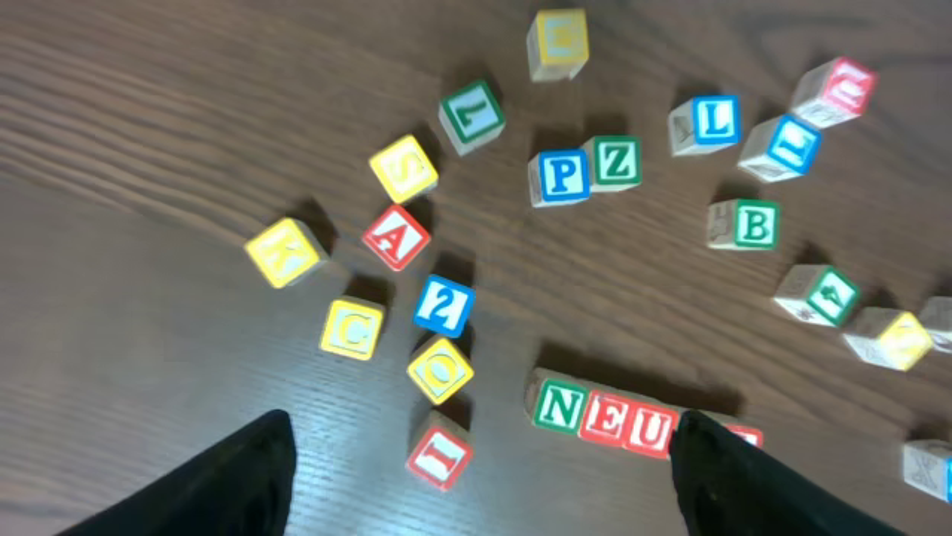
**After rotating the frame by 180°, which direction from the yellow cube seen at [405, 170], left or right, would you look to find the blue-lettered cube seen at [560, 186]?**
left

**A curtain drawn across the picture starting from the left side would cover which first, the blue-lettered cube seen at [560, 186] or the yellow cube seen at [405, 170]?**
the yellow cube

